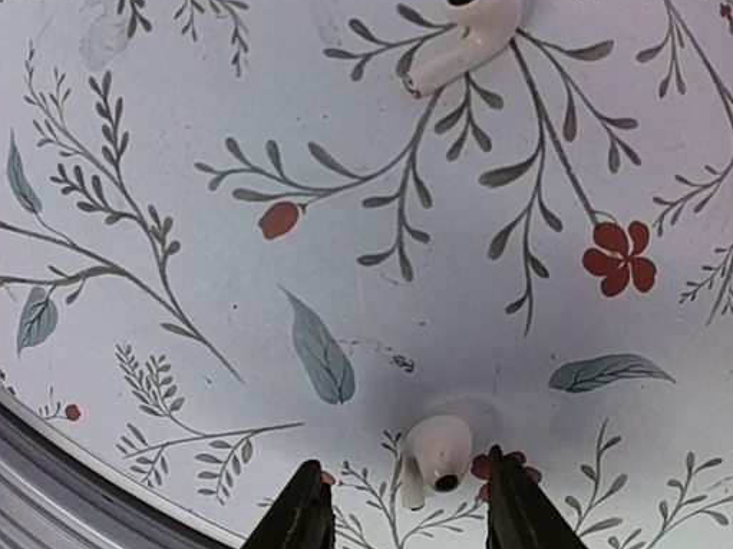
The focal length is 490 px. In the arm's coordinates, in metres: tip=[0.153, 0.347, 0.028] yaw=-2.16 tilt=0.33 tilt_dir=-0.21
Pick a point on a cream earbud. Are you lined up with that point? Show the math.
Cream earbud: at (484, 3)
Where the gripper would land: (417, 438)
Gap right in the picture ~ 0.016 m
Gap up in the picture ~ 0.093 m
Picture right, in the arm's axes = (cos(yaw), sin(yaw)) = (cos(-2.16), sin(-2.16)) = (-0.556, -0.831)
Picture up, in the arm's axes = (-sin(yaw), cos(yaw)) = (0.831, -0.556)
Move = gap right * picture right + gap up * picture up = 0.016 * (-0.556, -0.831) + 0.093 * (0.831, -0.556) = (0.068, -0.065) m
Target = tip + move = (0.153, 0.347) + (0.068, -0.065) = (0.221, 0.282) m
Distance to move = sqrt(0.068**2 + (-0.065)**2) = 0.094 m
Lined up (within 0.02 m)? 0.094 >= 0.02, so no
